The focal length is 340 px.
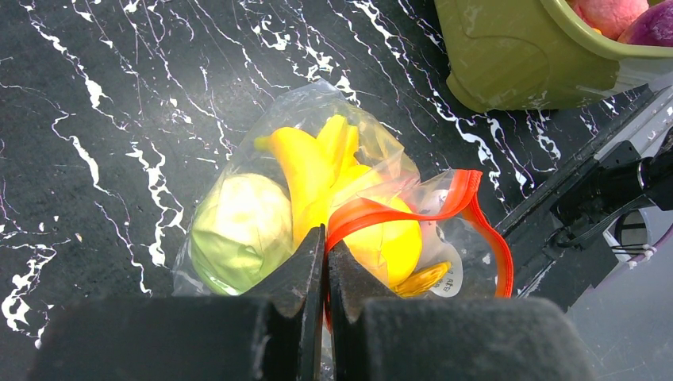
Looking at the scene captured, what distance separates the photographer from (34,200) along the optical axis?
0.926 ft

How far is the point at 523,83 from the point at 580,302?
28.2cm

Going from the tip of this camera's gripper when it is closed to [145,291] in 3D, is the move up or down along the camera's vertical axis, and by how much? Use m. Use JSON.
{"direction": "down", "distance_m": 0.065}

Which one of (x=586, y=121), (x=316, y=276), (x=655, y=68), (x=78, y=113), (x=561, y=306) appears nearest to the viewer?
(x=316, y=276)

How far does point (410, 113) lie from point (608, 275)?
1.115 ft

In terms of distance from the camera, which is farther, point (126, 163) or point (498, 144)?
point (498, 144)

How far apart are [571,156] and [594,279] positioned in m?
0.17

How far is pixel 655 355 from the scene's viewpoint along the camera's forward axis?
1.448ft

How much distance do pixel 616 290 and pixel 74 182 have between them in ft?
2.07

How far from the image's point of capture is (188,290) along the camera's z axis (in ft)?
0.95

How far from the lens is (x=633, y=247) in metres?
0.47

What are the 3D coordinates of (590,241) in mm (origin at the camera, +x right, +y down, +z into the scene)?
(343, 63, 447)

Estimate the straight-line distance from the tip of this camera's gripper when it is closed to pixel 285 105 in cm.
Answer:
23.5

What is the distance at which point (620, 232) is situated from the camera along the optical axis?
0.47 meters

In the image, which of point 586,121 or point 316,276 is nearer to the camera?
point 316,276

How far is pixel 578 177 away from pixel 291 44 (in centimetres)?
42.5

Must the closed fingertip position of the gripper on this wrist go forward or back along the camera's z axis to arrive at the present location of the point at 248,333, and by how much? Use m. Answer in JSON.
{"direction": "back", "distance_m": 0.115}

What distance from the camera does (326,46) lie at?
0.40 m

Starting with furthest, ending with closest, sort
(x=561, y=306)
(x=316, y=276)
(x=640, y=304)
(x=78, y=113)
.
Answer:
(x=640, y=304)
(x=561, y=306)
(x=78, y=113)
(x=316, y=276)

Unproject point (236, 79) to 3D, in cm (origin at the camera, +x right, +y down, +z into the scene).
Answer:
(-9.8, -11.9, 35.7)

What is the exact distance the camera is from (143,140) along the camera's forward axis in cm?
31.7

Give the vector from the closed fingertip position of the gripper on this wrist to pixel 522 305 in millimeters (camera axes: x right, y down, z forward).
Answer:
(22, -7, -114)

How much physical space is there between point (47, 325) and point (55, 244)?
0.208ft

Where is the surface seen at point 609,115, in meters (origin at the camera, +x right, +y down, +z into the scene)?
(0.429, -0.120, 0.520)

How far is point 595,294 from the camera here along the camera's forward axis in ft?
1.42

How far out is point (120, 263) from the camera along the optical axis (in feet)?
0.95
